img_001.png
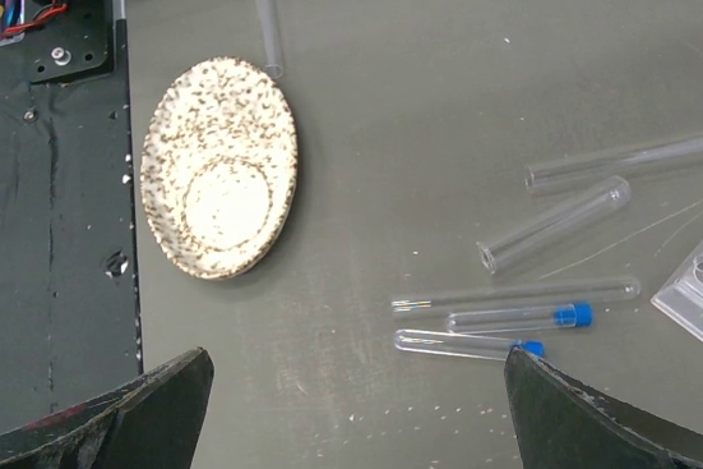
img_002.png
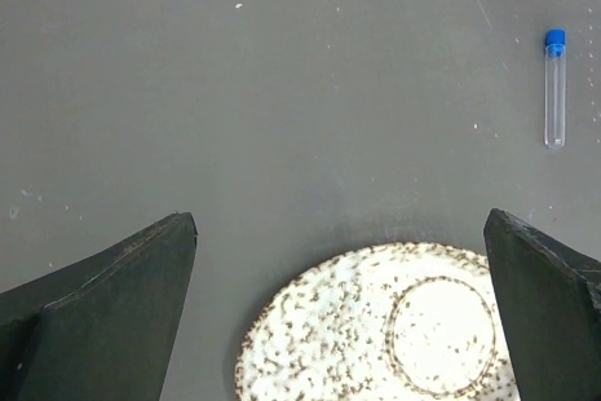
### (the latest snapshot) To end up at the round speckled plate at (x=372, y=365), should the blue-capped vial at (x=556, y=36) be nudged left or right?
left

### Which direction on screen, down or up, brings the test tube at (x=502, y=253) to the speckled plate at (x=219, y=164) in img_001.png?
up

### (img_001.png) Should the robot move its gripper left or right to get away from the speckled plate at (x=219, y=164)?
right

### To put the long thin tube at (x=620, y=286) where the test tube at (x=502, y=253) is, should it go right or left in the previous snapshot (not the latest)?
left

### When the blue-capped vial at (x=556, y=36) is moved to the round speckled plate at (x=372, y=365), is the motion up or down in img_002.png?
down

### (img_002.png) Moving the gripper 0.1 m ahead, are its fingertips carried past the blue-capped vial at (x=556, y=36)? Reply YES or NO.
NO

